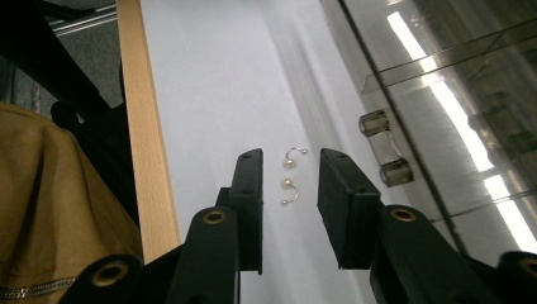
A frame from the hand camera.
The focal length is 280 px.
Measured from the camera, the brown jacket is 20.8 centimetres away.
